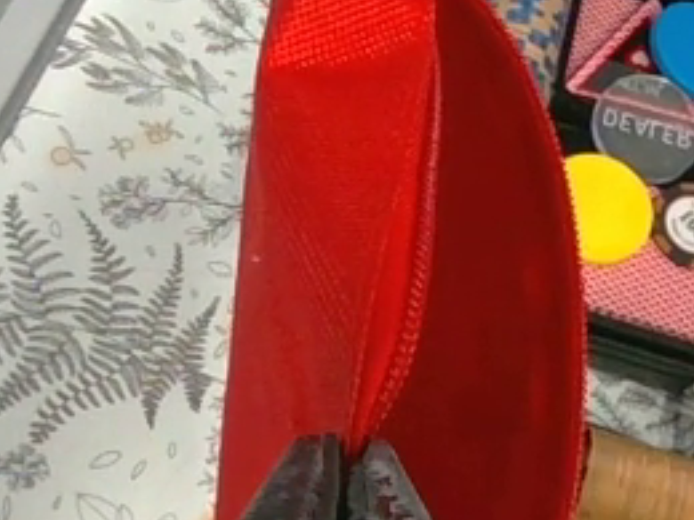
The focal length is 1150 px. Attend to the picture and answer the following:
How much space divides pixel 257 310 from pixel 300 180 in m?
0.019

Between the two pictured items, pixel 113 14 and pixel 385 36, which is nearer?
pixel 385 36

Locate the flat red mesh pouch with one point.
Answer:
[399, 257]

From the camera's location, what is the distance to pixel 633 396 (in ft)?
1.605

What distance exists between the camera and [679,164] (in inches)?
20.01

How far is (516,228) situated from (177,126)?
1.113 feet

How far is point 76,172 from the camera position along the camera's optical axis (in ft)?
1.608

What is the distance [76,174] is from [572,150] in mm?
216

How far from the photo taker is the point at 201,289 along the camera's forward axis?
0.480 metres

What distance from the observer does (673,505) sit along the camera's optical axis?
1.412 ft

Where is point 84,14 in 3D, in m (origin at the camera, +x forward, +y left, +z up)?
(0.517, 0.117, 0.109)

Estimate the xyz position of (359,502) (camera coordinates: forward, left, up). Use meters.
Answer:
(0.116, -0.001, -0.025)

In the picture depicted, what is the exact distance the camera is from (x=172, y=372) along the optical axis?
1.528ft

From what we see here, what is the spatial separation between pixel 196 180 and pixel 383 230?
0.356 metres

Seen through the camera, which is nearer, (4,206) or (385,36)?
(385,36)

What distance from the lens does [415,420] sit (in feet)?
0.565

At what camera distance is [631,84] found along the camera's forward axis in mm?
519
